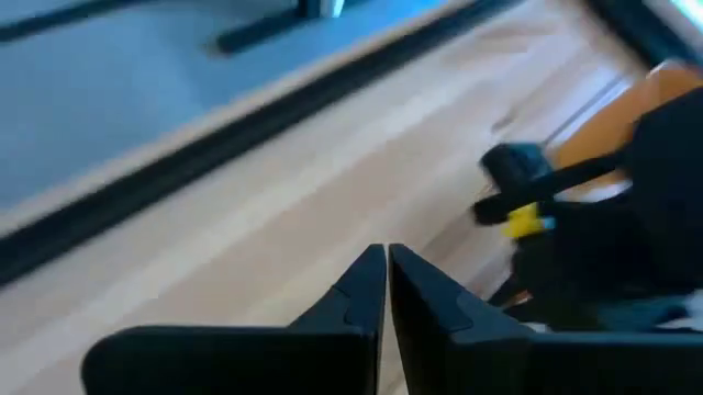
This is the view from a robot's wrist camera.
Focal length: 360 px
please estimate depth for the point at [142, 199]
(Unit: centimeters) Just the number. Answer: 23.2
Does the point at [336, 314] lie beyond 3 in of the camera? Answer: no
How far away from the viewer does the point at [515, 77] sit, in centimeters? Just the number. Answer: 37.7
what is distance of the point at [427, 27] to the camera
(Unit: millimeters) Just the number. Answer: 354
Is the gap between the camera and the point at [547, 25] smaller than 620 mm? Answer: yes
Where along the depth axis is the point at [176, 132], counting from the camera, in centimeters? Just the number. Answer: 25.6
